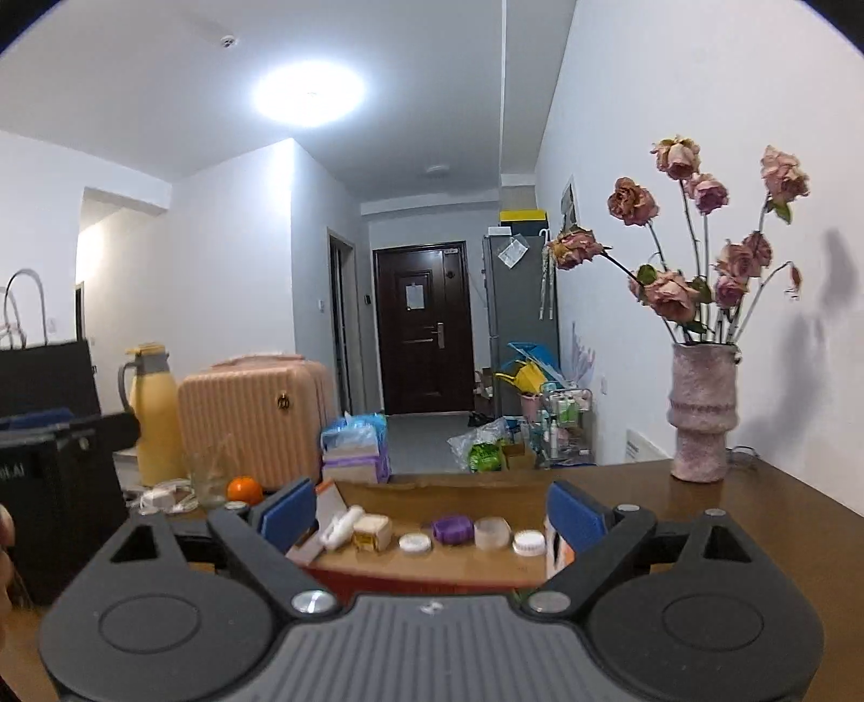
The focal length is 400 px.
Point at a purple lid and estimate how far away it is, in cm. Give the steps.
Location: (454, 530)
Endpoints: (433, 532), (473, 527)
Span in the image = √((473 − 433)² + (532 − 527)²) = 40 px
True span ≈ 5.2 cm
Distance = focal length × true span ÷ span in the image = 400 × 5.2 ÷ 40 = 52.0 cm
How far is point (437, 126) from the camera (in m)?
2.77
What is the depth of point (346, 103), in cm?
229.8
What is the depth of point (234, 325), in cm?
291.1
